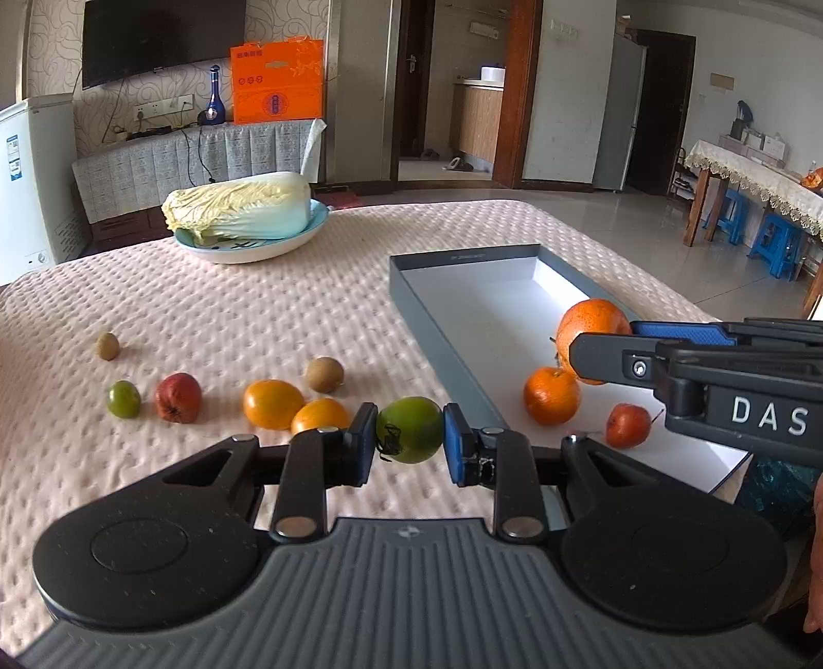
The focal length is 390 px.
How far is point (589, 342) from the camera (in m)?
0.140
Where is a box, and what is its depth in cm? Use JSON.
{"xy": [275, 77], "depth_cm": 131.4}
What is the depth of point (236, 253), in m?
0.379
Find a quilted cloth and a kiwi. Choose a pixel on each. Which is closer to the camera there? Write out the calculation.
Quilted cloth: pixel (230, 326), depth ~ 31.1 cm
Kiwi: pixel (324, 372), depth ~ 24.9 cm
Compare the depths: 24.9 < 31.1
Answer: kiwi
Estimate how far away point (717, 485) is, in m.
0.188
